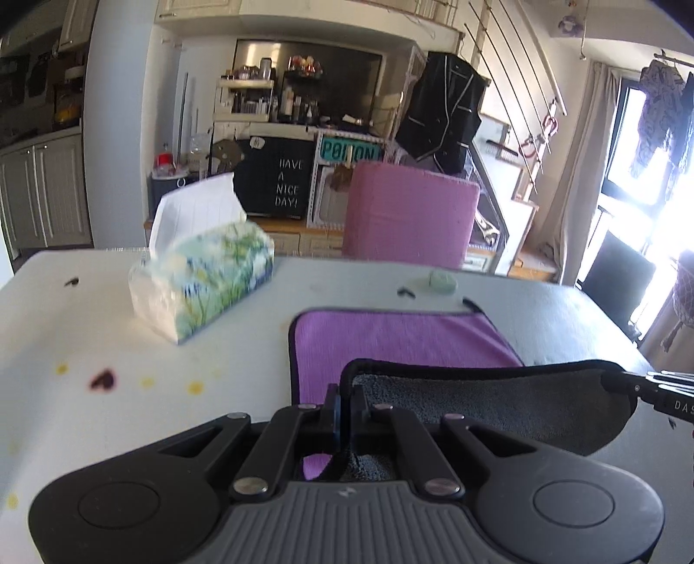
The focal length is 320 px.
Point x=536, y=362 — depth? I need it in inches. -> 15.5 inches
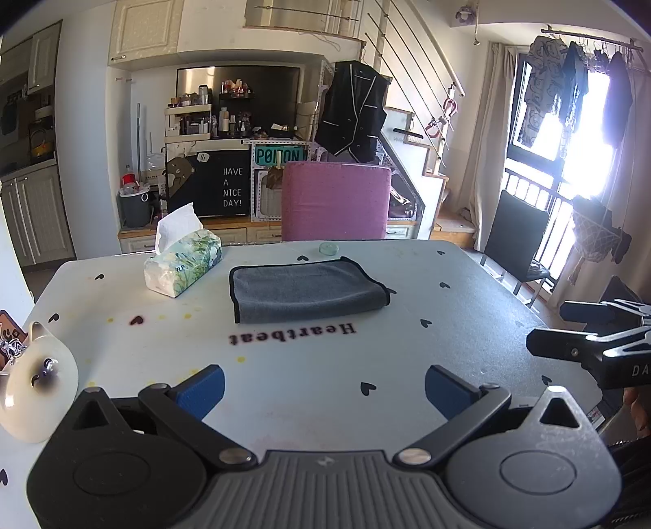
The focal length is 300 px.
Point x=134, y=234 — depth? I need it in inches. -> 73.5 inches
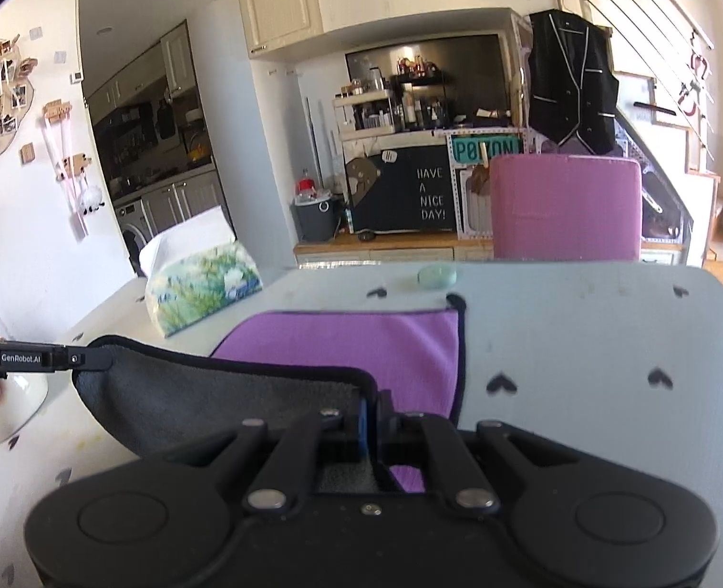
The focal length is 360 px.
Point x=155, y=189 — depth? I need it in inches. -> 92.0 inches
